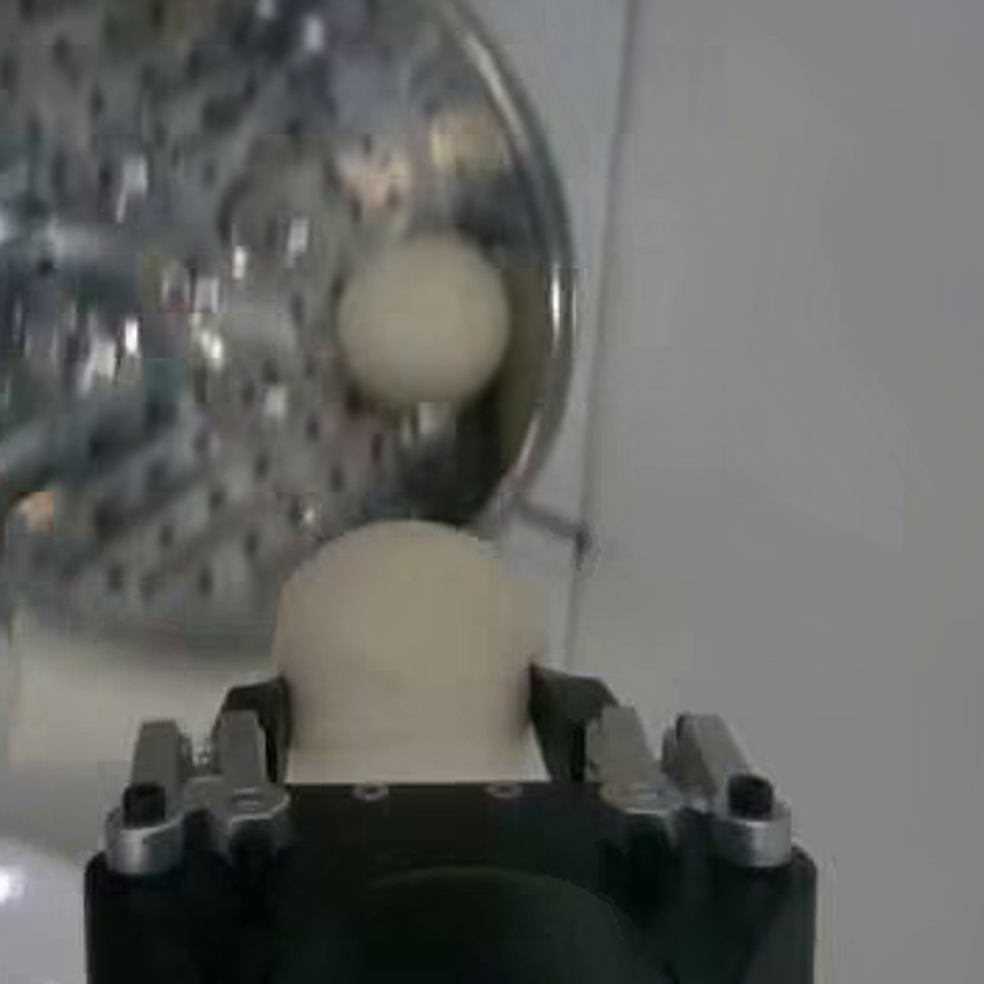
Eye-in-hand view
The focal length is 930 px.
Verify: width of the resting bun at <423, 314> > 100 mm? No
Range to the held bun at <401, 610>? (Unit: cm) 22.9
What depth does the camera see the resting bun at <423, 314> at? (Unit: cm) 39.0
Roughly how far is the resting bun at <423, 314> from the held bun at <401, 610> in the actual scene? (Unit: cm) 19.1
